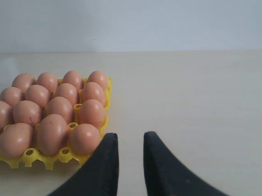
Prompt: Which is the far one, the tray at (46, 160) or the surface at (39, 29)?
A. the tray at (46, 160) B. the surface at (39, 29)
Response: B

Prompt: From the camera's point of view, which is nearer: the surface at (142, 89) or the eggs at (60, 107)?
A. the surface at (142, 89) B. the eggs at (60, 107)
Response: B

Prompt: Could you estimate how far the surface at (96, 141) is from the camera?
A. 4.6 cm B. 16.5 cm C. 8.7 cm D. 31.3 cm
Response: D

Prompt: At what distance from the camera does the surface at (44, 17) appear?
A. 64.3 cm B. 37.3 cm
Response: A

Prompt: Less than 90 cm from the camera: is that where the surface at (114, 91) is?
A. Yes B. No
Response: A

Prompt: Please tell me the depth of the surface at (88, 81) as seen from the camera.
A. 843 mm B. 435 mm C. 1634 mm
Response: B

